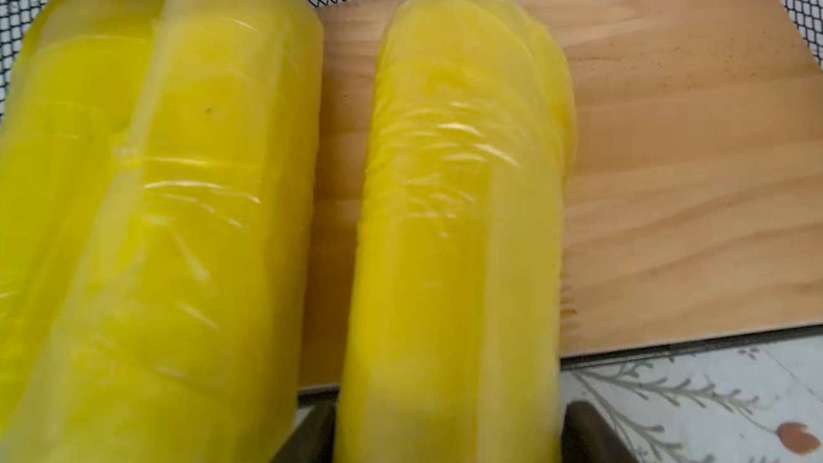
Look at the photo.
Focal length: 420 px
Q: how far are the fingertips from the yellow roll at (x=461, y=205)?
0.048 meters
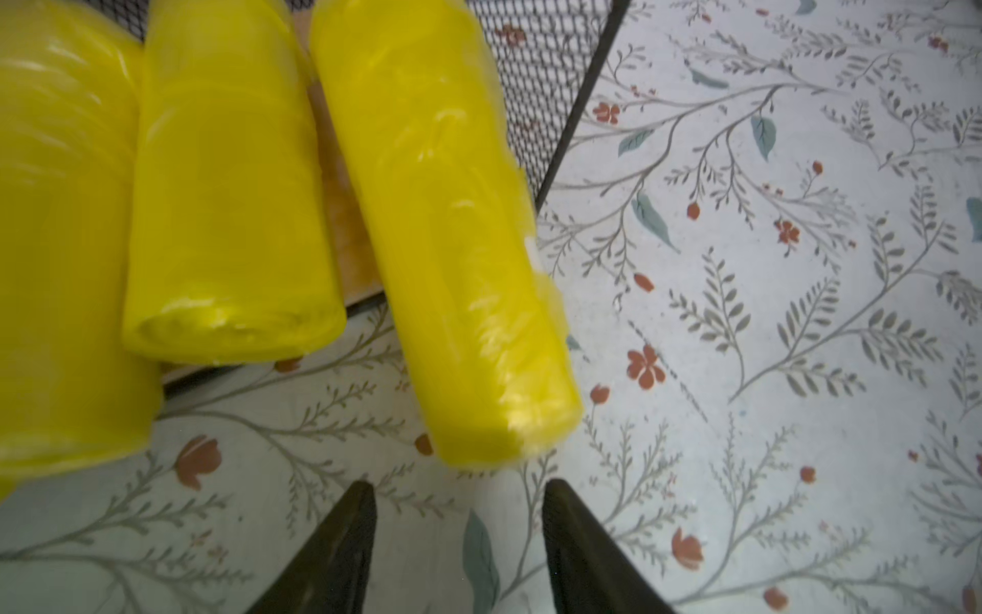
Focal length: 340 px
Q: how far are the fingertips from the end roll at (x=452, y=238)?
0.066 meters
